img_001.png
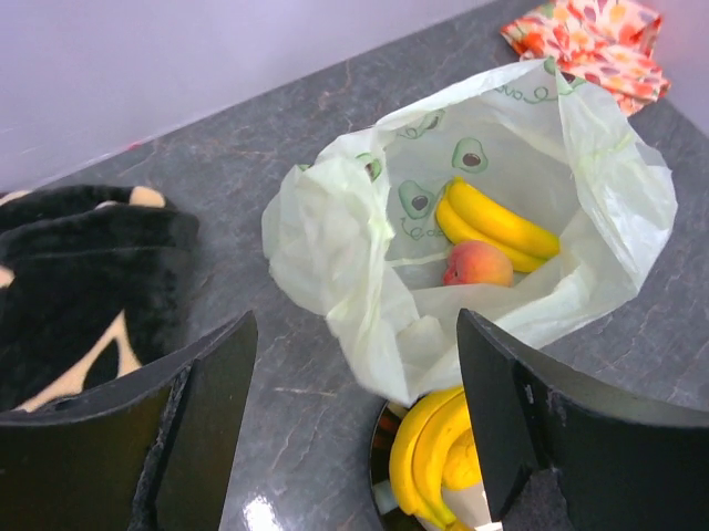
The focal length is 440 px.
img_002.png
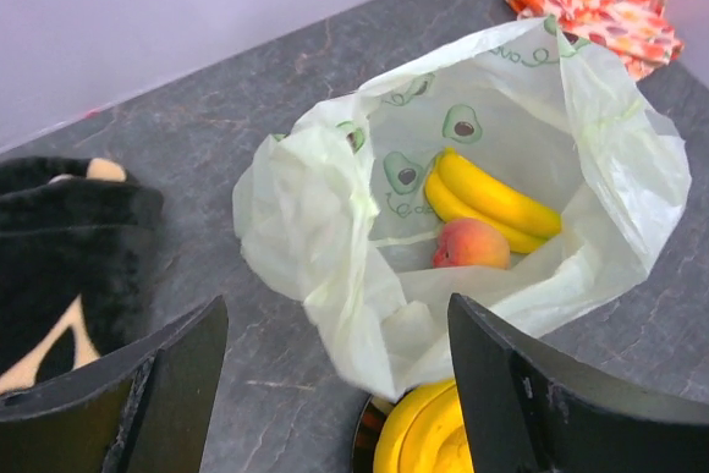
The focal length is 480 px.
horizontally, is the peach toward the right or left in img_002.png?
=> right
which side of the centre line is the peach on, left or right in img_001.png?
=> right
